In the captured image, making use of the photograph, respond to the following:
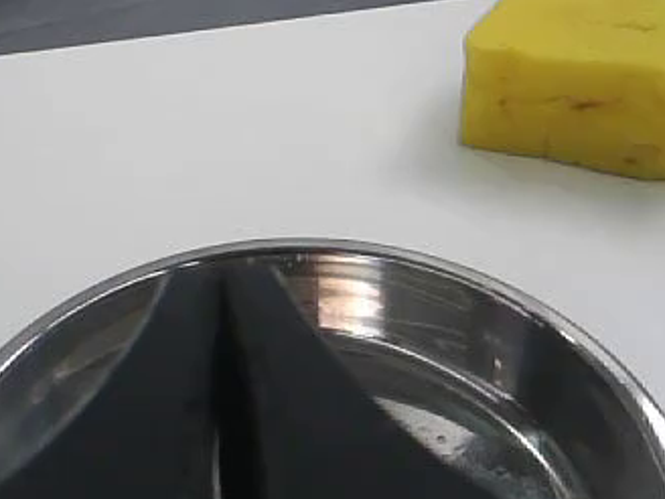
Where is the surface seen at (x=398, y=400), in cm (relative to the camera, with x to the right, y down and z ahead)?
(2.3, 5.4, 37.8)

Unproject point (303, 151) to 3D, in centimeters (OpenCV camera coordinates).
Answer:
(-1.5, -5.2, 53.6)

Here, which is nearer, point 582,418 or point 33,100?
point 582,418

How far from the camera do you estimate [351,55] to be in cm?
62.3

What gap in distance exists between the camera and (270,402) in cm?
8.6

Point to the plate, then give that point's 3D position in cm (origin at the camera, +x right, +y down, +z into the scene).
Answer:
(3, 362), at (-11.8, 4.1, 35.6)

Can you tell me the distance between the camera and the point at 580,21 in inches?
20.56

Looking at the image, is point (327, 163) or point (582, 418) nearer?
point (582, 418)

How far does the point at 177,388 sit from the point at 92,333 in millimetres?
307

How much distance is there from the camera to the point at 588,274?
450 millimetres

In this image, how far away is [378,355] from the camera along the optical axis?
393 millimetres

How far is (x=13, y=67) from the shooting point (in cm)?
62.8

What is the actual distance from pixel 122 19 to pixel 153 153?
62.9 centimetres

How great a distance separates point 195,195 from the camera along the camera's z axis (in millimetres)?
504

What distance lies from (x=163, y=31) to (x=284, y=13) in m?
0.146

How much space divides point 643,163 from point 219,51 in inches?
10.60

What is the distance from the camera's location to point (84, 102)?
23.14 inches

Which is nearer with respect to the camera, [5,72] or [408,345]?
[408,345]
